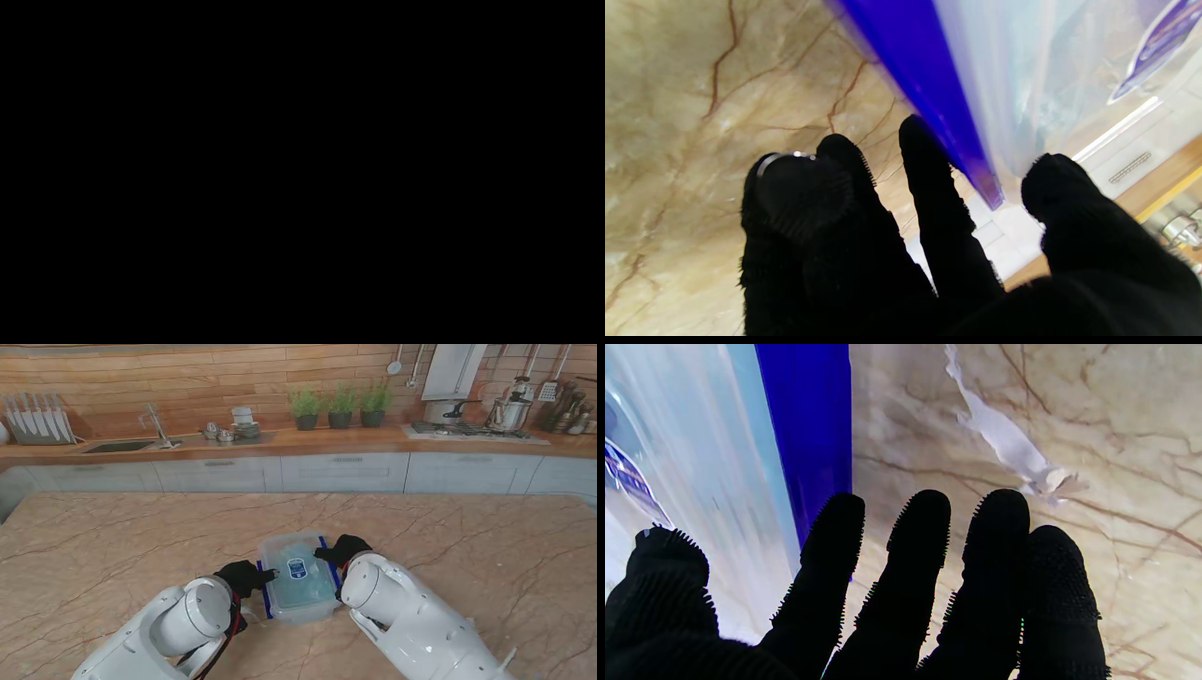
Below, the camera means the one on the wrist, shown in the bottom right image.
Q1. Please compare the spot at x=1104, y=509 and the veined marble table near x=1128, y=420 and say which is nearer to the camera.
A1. veined marble table near x=1128, y=420

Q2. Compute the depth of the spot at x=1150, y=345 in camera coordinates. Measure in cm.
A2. 9.6

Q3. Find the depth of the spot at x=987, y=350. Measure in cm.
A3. 11.3

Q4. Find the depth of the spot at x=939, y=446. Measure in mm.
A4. 146

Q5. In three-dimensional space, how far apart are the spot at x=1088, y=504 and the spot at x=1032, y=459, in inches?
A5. 1.0

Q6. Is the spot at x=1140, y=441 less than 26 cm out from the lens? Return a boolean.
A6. true

